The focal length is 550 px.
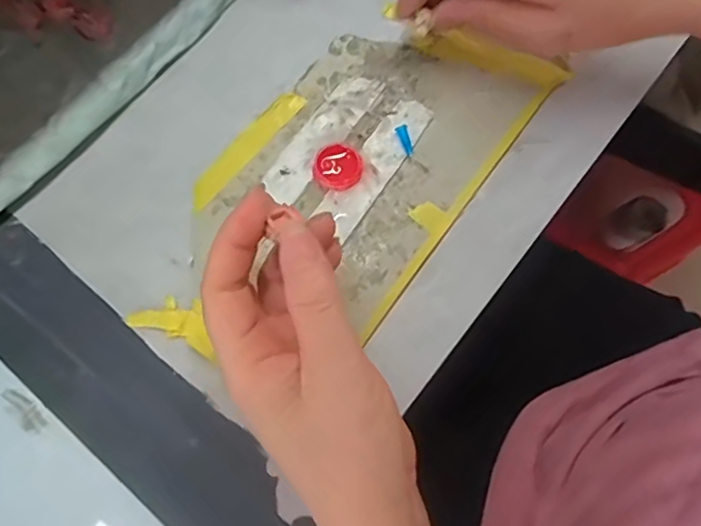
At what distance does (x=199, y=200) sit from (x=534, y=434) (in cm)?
29.0

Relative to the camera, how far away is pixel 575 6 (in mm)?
264

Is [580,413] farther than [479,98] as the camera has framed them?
Yes

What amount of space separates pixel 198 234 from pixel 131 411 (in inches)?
3.76

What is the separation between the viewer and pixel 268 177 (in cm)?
30.7

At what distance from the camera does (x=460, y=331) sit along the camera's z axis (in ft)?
0.96

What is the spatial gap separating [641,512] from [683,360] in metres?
0.15

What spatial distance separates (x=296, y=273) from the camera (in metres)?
0.22

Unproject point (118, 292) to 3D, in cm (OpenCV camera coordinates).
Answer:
(-12.4, 1.5, 29.3)

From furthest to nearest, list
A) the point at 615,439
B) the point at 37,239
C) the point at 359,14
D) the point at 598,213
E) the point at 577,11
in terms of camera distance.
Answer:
the point at 598,213 > the point at 615,439 > the point at 359,14 > the point at 37,239 > the point at 577,11

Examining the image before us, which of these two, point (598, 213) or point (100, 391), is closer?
point (100, 391)

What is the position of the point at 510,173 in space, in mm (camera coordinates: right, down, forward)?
(91, -52, 317)

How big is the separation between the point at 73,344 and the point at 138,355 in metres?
0.04

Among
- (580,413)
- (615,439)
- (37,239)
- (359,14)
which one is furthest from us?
(580,413)

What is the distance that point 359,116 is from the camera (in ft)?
1.04

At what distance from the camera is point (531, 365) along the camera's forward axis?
1.740 ft

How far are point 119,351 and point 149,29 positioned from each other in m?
0.19

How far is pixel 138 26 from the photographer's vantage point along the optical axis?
1.030 ft

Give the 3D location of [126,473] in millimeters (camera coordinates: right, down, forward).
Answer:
(-108, 100, 268)

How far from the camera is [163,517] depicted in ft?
0.88

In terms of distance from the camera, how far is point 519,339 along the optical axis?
0.53 meters

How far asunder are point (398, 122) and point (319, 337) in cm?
15.5

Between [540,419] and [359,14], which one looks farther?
[540,419]
